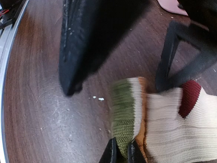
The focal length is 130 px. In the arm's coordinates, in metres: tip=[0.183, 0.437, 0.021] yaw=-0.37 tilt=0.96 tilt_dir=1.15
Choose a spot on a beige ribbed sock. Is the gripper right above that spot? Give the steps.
Beige ribbed sock: at (193, 129)
Spot straight below the gripper: (122, 143)
Gap right in the picture ≈ 0.073 m
Gap up in the picture ≈ 0.008 m
Picture right, in the arm's axes = (cos(yaw), sin(yaw)) = (cos(-0.37), sin(-0.37)) = (0.932, -0.362)
Picture up, in the arm's axes = (-sin(yaw), cos(yaw)) = (0.362, 0.932)
Move = gap right × picture right + gap up × picture up = 0.073 × (0.932, -0.362) + 0.008 × (0.362, 0.932) = (0.071, -0.019) m
Goal = tip + move = (0.183, 0.437) + (0.071, -0.019) = (0.254, 0.418) m
Length of the move = √(0.071² + (-0.019)²) = 0.073 m
Lined up (within 0.02 m)? 0.073 ≥ 0.02, so no
